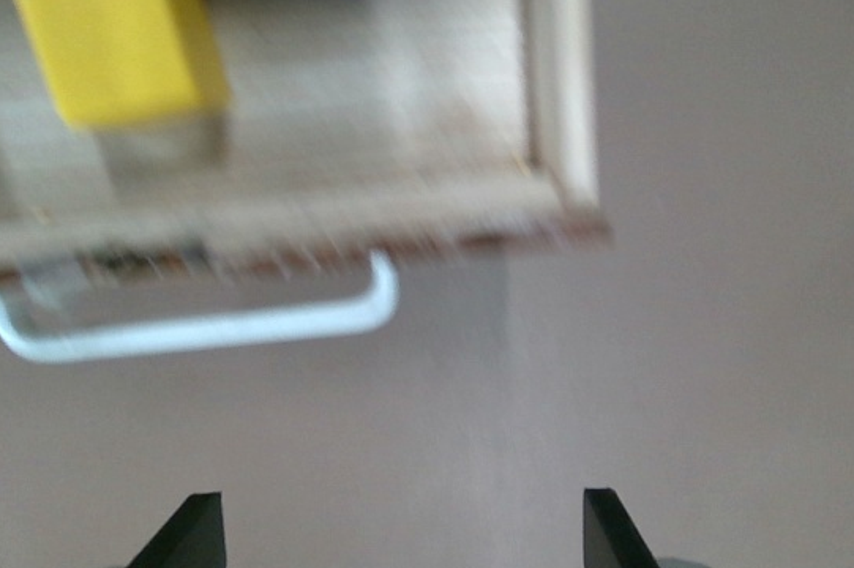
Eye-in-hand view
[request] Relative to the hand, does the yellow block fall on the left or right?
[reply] left
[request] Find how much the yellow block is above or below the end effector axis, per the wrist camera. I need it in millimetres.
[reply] 137 up
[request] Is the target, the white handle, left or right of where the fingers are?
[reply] left
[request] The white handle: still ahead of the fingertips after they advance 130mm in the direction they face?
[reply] Yes.
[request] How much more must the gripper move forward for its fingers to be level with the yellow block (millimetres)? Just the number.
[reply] 58
